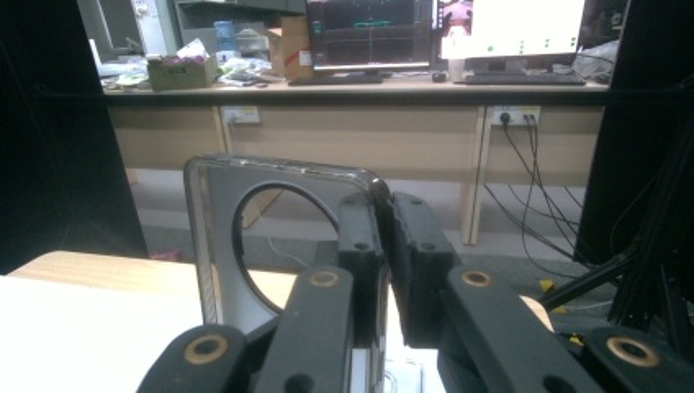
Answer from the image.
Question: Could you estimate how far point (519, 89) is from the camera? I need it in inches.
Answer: Estimated at 40.6 inches.

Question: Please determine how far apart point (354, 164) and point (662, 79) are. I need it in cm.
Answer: Around 111.2 centimetres.

